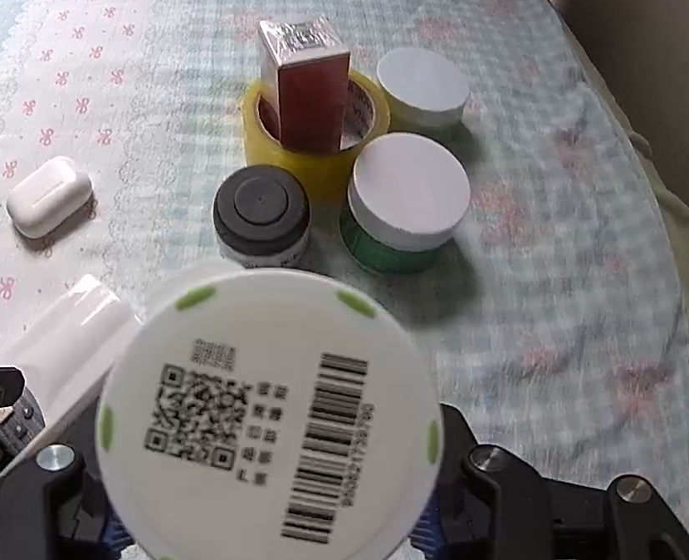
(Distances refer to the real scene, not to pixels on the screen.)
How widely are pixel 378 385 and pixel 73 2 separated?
506mm

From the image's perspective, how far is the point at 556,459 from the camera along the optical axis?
10.71 inches

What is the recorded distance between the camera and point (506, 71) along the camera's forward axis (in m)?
0.424

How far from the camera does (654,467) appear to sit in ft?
0.900

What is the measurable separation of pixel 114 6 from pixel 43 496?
1.560ft

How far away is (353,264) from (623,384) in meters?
0.200

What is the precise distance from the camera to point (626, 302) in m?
0.326

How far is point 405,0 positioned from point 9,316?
0.452 m

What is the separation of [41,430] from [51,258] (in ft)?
0.391

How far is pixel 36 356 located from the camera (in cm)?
24.3

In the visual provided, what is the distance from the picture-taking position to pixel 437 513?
0.264 feet

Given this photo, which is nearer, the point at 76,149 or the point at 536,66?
the point at 76,149

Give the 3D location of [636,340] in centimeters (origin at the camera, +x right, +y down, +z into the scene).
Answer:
(20.5, 4.6, 31.4)

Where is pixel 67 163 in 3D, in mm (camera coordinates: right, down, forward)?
(-186, -77, 302)

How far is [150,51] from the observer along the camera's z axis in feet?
1.230

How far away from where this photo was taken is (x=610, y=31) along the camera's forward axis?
65.8 centimetres

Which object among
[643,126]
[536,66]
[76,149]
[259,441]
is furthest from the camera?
[643,126]

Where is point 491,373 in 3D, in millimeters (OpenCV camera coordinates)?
(89, 56, 293)

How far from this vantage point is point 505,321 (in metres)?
0.311

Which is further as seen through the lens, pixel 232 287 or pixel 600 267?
pixel 600 267

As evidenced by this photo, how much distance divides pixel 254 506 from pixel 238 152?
0.313 m

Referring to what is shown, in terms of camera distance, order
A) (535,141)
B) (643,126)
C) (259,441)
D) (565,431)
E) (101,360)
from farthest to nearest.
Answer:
(643,126) > (535,141) > (565,431) > (101,360) > (259,441)

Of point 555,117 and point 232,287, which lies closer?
point 232,287
